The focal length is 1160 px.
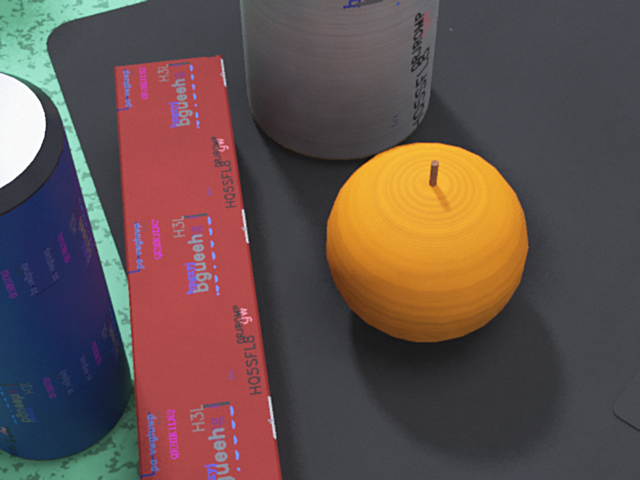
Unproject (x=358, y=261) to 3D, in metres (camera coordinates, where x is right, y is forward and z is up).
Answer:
(0.012, 0.372, -0.007)

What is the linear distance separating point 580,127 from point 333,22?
127 mm

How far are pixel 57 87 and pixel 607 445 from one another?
263 mm

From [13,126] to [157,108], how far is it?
0.418 feet

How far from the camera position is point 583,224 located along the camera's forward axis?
43.9 cm

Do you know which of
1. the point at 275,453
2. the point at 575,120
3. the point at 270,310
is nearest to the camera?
the point at 275,453

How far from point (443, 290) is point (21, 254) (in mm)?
135

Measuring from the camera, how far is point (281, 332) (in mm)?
411

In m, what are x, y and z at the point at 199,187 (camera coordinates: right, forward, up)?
(-0.041, 0.395, 0.018)

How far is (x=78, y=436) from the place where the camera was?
37.4 cm

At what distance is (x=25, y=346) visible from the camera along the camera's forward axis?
1.067 feet

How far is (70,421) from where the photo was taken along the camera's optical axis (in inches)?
14.36

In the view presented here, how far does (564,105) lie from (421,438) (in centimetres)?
16.4

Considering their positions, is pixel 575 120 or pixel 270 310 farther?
pixel 575 120

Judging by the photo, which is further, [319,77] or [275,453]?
[319,77]

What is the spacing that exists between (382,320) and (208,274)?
58mm

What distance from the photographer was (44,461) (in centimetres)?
38.4

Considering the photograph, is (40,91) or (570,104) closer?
(40,91)

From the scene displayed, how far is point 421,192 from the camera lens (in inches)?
14.51

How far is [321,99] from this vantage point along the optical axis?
0.427m

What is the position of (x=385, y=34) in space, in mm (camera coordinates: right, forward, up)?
(23, 404, 71)

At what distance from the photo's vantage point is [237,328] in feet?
1.187

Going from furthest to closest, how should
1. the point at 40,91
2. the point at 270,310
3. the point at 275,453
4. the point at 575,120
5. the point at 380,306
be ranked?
1. the point at 575,120
2. the point at 270,310
3. the point at 380,306
4. the point at 275,453
5. the point at 40,91
